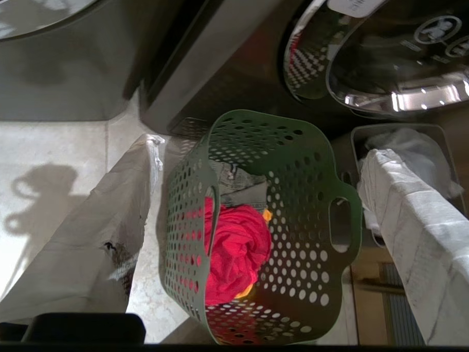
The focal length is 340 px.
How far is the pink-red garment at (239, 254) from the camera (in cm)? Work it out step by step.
Actual size ≈ 19.4 cm
Opposite edges: (233, 299), (247, 205)
Size in pixels = sqrt((247 - 233)^2 + (299 - 205)^2) = 95 px
Depth = focal length * actual size / size in pixels = 340 * 19.4 / 95 = 69.4 cm
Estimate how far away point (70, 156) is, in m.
0.712
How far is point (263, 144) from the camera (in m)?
0.724
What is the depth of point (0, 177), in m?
0.646
